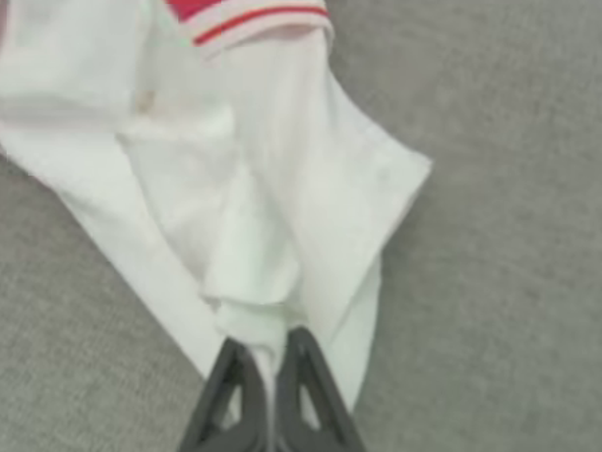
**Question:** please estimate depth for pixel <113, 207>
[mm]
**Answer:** Approximately 142 mm.

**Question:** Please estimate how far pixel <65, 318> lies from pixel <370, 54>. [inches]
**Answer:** Approximately 4.6 in.

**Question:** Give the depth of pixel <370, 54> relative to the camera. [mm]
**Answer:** Approximately 201 mm.

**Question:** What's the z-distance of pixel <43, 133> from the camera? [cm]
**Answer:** Approximately 14.9 cm.

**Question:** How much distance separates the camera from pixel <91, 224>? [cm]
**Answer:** Approximately 14.6 cm.

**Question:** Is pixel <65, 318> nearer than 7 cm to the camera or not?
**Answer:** No.

